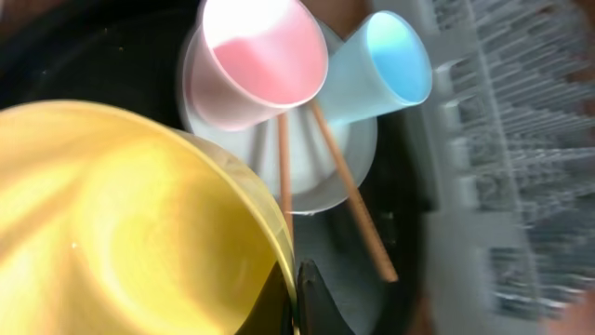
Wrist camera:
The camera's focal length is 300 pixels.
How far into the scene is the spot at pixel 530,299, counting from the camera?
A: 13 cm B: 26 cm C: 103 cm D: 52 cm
B
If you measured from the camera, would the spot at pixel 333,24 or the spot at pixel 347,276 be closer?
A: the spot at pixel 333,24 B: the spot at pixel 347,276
B
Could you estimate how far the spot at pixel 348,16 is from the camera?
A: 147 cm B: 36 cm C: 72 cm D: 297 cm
B
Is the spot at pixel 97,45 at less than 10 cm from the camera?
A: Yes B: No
B
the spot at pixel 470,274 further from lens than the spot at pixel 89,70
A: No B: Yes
B
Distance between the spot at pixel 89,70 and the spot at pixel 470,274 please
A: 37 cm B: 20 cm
A
